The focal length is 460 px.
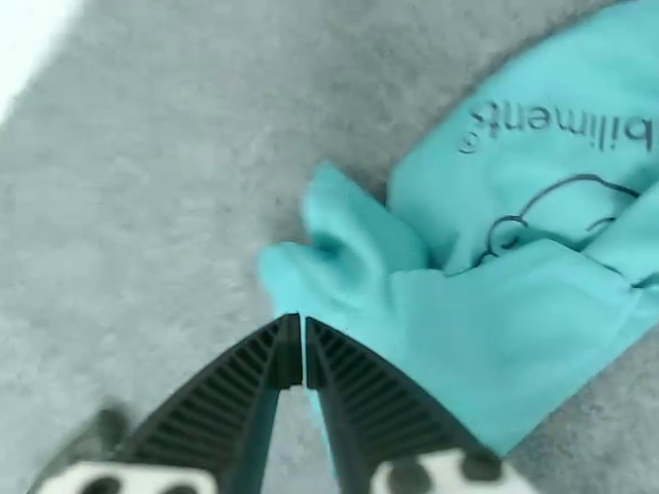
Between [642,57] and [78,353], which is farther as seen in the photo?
[78,353]

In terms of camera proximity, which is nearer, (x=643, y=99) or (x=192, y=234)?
(x=643, y=99)

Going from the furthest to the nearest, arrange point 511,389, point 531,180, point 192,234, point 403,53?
point 192,234
point 403,53
point 531,180
point 511,389

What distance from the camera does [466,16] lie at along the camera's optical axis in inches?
10.47

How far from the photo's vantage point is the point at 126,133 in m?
0.31

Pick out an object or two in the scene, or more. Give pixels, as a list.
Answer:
- teal shirt [485,320]

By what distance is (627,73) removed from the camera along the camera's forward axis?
0.24 m

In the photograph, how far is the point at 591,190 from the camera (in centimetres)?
23.6

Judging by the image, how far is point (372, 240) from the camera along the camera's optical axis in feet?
0.77

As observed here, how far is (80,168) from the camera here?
0.32 m

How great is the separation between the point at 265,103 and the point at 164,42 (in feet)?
0.28

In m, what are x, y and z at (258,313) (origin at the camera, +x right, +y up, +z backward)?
(-0.043, -0.041, -0.290)

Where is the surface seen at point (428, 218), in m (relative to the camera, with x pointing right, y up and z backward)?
(0.055, 0.016, -0.256)

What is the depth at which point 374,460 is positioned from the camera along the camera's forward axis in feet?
0.27

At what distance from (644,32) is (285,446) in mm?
300

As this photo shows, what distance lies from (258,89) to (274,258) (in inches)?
4.53

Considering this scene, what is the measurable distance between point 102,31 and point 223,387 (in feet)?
1.02

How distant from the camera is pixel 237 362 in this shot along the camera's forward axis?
0.11 meters
